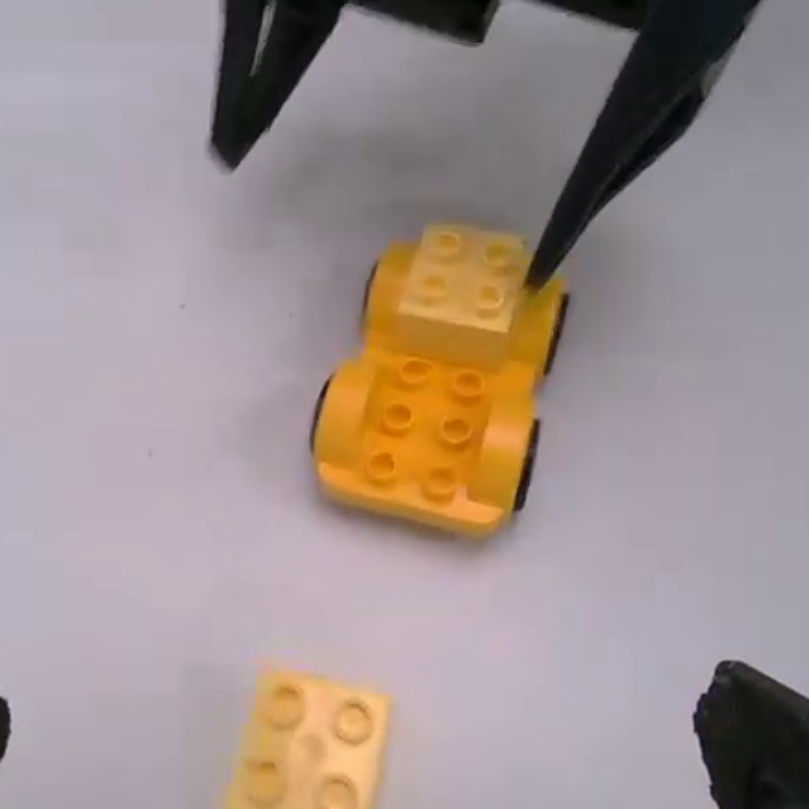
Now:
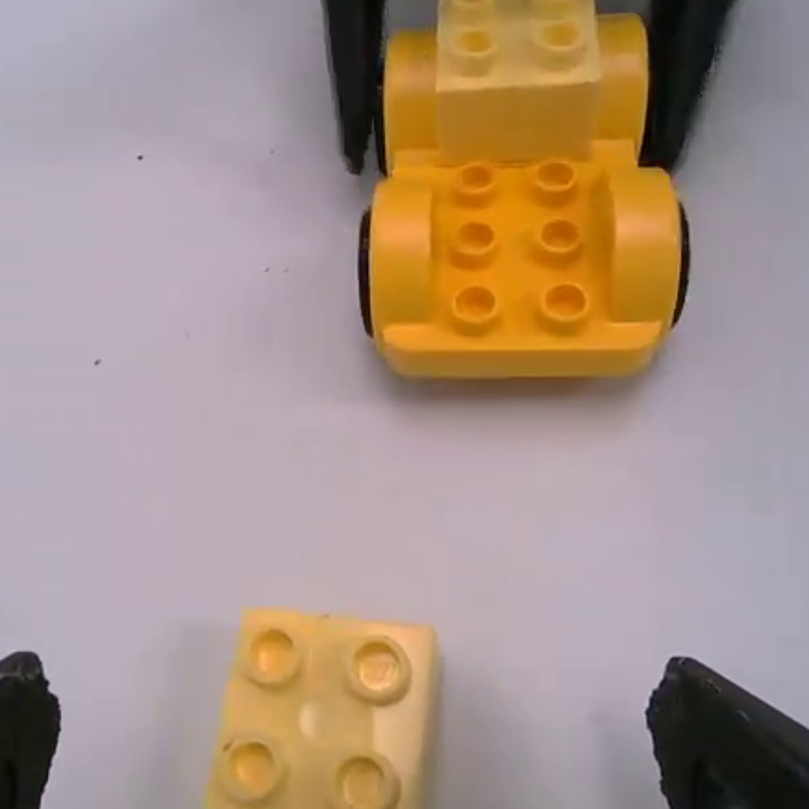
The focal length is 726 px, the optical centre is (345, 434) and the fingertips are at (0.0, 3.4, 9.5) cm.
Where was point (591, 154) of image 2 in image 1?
[502, 370]
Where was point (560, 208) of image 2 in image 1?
[465, 407]
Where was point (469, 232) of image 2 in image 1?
[394, 410]
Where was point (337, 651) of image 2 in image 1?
[327, 705]
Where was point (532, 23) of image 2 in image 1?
[475, 278]
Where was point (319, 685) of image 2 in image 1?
[313, 727]
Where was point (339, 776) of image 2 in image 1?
[322, 790]
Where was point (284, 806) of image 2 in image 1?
[284, 807]
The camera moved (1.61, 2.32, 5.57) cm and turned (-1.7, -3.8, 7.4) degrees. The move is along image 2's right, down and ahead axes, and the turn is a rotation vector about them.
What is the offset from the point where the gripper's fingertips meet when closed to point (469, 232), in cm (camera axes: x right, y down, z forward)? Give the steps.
Same point in image 1: (394, 410)
Lens distortion: small
Corrected for the turn = (394, 410) rotated by (1.7, 3.8, -7.4) degrees = (438, 379)
Parallax in y = 379 - 232 = 147 px
Pixels from centre = 379 - 434 = -55 px
Depth = (focal length * move down - pixels from centre * move ahead) / parallax = (726 * 2.32 - (-55) * 5.57) / 147 = (1684.32 - (-306.35)) / 147 = 1990.67 / 147 = 13.5 cm
Right of the camera = (x - centre x) * depth / focal length = (469 - 345) * 13.5 / 726 = 2.3 cm
Down from the camera = (y - centre y) * depth / focal length = (232 - 434) * 13.5 / 726 = -3.8 cm
From the fingertips = (right, down, depth) - fingertips = (2.3, -3.8, 13.5) - (0.0, 3.4, 9.5) = (2.3, -7.2, 4.0) cm
Between the fingers? no
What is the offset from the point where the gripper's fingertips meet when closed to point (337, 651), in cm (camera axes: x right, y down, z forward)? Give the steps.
Same point in image 1: (327, 705)
Lens distortion: small
Corrected for the turn = (327, 705) rotated by (1.7, 3.8, -7.4) degrees = (408, 678)
Parallax in x = 408 - 337 = 71 px
Pixels from centre = 408 - 345 = 63 px
Depth = (focal length * move right - pixels from centre * move ahead) / parallax = (726 * 1.61 - 63 * 5.57) / 71 = (1168.86 - 350.91) / 71 = 817.95 / 71 = 11.5 cm
Right of the camera = (x - centre x) * depth / focal length = (337 - 345) * 11.5 / 726 = -0.1 cm
Down from the camera = (y - centre y) * depth / focal length = (651 - 434) * 11.5 / 726 = 3.4 cm
From the fingertips = (right, down, depth) - fingertips = (-0.1, 3.4, 11.5) - (0.0, 3.4, 9.5) = (-0.1, 0.0, 2.0) cm
Between the fingers? no
